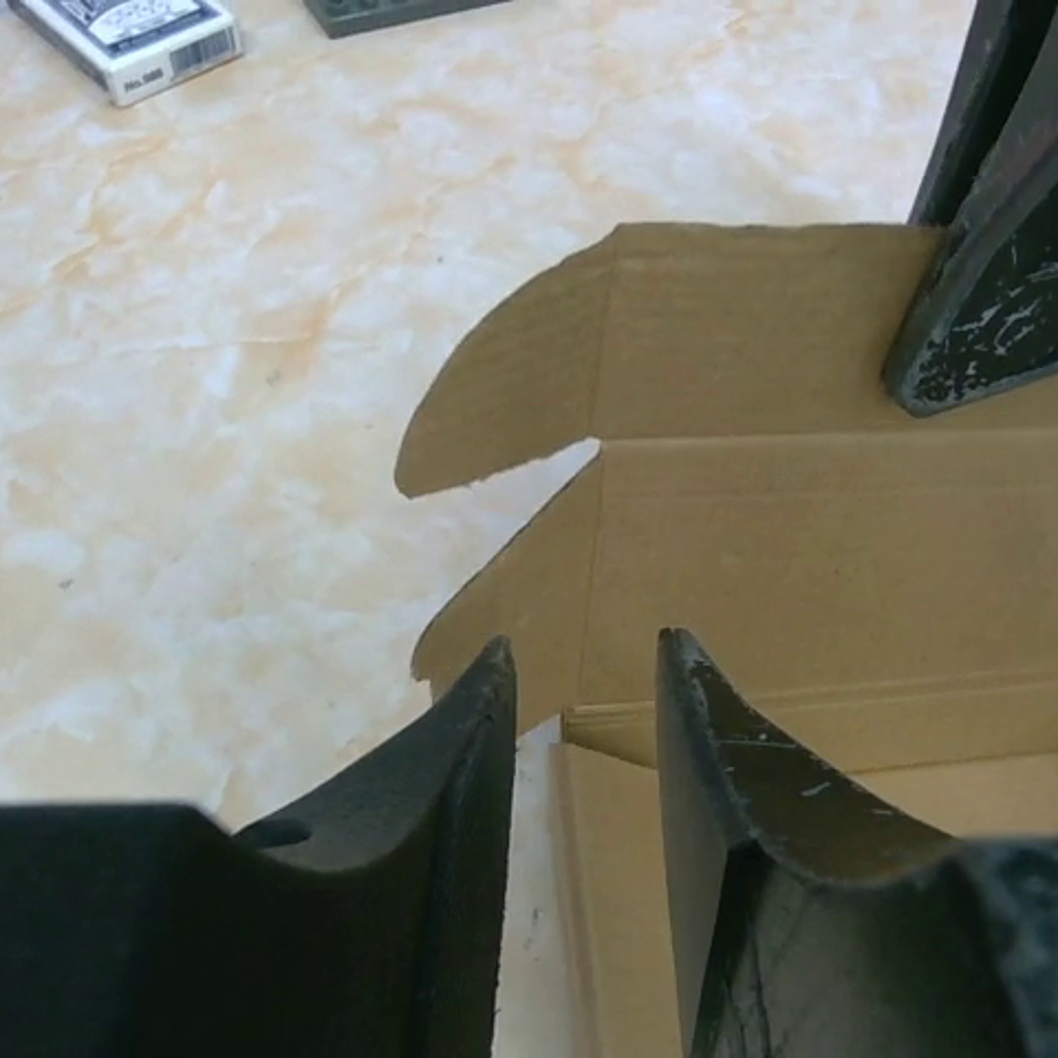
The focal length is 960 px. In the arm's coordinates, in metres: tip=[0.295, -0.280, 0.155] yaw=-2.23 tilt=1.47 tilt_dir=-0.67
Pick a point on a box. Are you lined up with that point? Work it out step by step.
Box: at (948, 578)
Spot straight below the gripper: (553, 826)
Offset right in the image ≈ 0.082 m
Offset up in the image ≈ 0.039 m
Image right, in the arm's axes = (cos(yaw), sin(yaw)) = (cos(-2.23), sin(-2.23)) = (-0.612, -0.790)
Image up, in the arm's axes = (-sin(yaw), cos(yaw)) = (0.790, -0.612)
Move = offset right * image right + offset up * image up = 0.082 * (-0.612, -0.790) + 0.039 * (0.790, -0.612) = (-0.019, -0.089) m
Target = tip + move = (0.295, -0.280) + (-0.019, -0.089) = (0.276, -0.369) m
Distance to move = sqrt((-0.019)^2 + (-0.089)^2) = 0.091 m
Lined up (within 0.02 m)? 0.091 >= 0.02, so no
